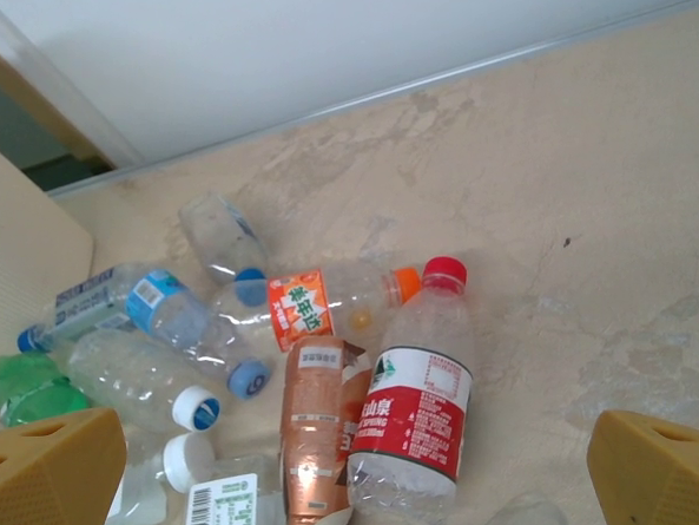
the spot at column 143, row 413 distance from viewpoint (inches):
14
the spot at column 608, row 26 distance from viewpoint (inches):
19
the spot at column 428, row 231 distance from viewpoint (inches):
16
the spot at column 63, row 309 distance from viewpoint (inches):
18
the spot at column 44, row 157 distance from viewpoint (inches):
111
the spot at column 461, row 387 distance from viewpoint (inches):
11
